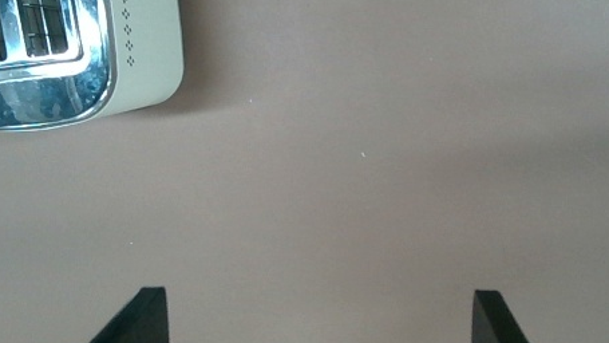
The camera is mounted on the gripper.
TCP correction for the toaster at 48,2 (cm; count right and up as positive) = -25, 14
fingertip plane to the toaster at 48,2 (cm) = 29
